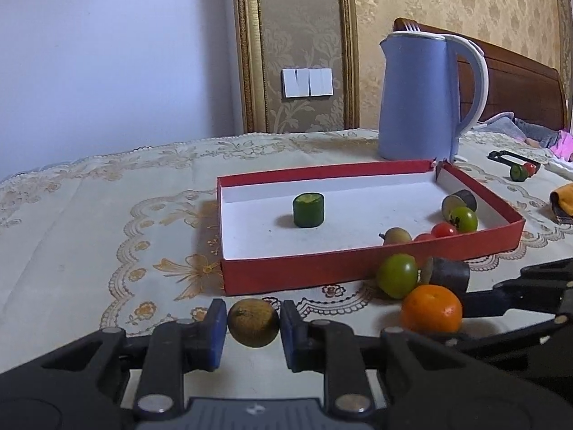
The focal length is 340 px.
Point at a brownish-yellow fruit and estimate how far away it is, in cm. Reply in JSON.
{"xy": [253, 319], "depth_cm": 13.9}
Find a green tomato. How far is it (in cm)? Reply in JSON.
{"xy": [398, 270], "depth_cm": 23.6}
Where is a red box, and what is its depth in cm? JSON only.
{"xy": [267, 234], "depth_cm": 34.7}
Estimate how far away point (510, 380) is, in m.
0.06
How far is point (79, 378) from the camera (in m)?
0.06
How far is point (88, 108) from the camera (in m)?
0.87
